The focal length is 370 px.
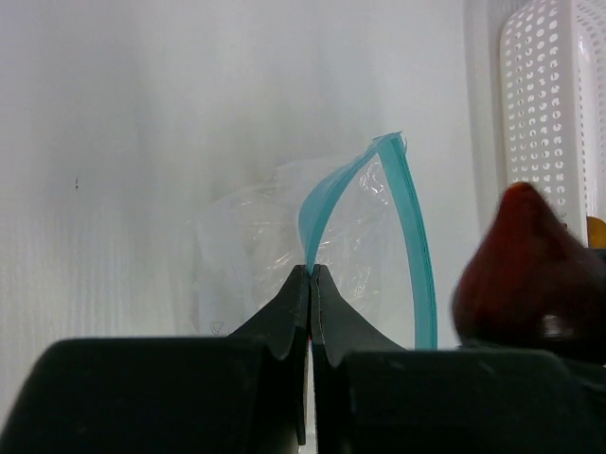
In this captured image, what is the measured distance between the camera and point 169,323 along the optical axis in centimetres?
23.5

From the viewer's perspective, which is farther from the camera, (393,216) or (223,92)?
(393,216)

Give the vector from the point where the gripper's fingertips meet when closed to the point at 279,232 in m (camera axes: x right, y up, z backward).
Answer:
(-0.022, 0.016, -0.123)

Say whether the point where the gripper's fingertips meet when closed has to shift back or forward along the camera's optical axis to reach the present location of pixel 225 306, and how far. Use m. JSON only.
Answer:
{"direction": "forward", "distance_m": 0.104}

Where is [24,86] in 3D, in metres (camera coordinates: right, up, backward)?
(-0.153, 0.076, -0.197)

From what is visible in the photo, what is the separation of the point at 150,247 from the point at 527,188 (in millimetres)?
204

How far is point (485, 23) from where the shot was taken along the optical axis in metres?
0.389

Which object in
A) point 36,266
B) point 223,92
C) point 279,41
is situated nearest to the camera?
point 36,266

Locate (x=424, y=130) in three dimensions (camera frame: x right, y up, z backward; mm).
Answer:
(109, 91, -345)

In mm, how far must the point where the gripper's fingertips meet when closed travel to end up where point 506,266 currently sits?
70

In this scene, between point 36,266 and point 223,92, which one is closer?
point 36,266

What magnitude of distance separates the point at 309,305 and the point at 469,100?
355 millimetres

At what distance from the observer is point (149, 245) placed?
0.229 meters

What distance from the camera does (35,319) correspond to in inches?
7.89

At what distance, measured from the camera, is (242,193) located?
258mm

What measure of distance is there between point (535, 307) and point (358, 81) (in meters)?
0.248

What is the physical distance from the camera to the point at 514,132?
1.250 feet

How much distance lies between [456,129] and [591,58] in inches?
10.92

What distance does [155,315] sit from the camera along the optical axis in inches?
9.10

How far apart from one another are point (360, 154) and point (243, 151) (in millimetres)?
101

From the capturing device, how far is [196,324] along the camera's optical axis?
9.60 inches

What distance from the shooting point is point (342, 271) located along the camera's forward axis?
11.72 inches

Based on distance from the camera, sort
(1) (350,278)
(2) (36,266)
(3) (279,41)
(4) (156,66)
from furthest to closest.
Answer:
(1) (350,278) > (3) (279,41) > (4) (156,66) > (2) (36,266)

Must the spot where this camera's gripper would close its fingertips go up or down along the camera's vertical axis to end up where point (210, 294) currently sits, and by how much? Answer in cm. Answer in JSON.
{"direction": "down", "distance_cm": 2.6}

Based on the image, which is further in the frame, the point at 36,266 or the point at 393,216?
the point at 393,216

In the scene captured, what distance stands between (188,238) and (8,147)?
10.6 centimetres

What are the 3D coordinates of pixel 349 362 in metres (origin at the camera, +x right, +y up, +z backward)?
(0.004, -0.013, -0.034)
